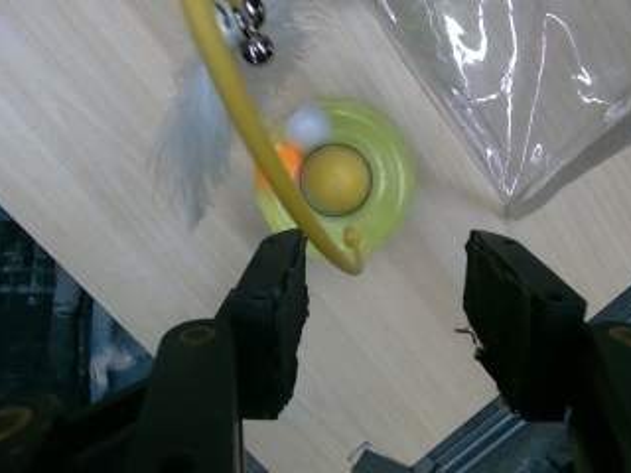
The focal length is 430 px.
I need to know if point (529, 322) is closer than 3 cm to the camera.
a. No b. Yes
a
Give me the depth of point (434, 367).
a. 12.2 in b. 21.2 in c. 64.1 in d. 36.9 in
a
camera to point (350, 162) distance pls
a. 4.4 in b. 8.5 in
b
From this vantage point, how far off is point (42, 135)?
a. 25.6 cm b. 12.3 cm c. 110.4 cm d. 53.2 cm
a
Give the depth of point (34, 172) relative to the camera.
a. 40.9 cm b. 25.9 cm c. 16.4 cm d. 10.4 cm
b
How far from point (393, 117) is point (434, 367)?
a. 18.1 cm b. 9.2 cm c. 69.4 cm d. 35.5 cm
a
